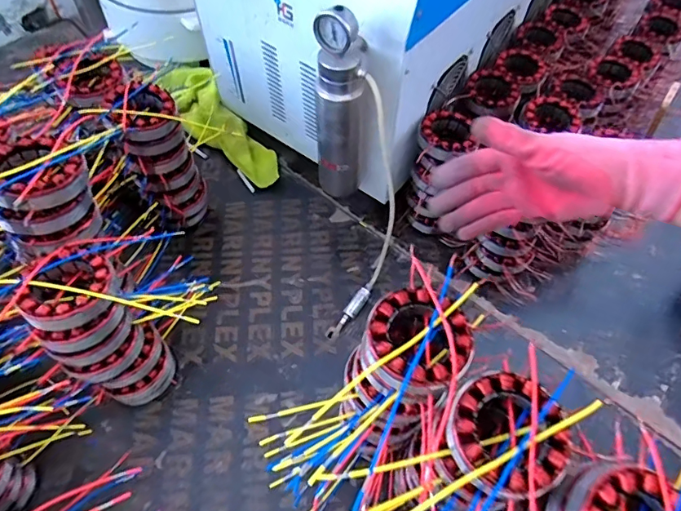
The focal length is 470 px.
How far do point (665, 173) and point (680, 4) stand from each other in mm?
775

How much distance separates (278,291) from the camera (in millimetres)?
719

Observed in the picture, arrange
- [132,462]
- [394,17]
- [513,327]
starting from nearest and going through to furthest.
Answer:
[394,17], [132,462], [513,327]

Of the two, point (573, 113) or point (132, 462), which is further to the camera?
point (573, 113)

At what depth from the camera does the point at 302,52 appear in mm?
639

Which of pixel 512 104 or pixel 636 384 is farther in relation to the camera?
pixel 512 104

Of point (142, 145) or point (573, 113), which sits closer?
point (142, 145)

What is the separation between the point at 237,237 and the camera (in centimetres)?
77.0

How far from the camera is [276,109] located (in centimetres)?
76.8

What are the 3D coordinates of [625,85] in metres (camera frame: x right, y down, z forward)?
(0.452, -0.269, 0.725)

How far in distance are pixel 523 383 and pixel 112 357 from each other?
42.4cm

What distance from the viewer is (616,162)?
32.0cm

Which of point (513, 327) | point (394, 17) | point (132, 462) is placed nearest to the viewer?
point (394, 17)

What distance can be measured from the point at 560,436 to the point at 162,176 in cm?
57.1

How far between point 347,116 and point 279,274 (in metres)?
0.268

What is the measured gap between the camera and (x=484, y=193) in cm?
39.8

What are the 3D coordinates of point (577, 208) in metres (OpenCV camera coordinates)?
(0.186, -0.037, 0.361)

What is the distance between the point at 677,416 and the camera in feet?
2.002

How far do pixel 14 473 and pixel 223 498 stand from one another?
0.228 metres

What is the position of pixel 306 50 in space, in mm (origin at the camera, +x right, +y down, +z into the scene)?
(-45, -272, 631)

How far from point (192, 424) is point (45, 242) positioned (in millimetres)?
281

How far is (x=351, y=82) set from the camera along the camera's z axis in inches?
21.68

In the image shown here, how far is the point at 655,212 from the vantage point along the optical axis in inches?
13.06
